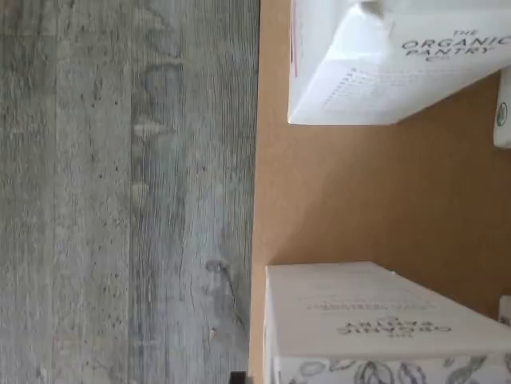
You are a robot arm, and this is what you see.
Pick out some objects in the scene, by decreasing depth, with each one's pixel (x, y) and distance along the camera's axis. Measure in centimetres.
1. brown cardboard sheet: [425, 198]; 29.6 cm
2. white cardboard box: [354, 62]; 15.2 cm
3. white cardboard box: [358, 322]; 14.0 cm

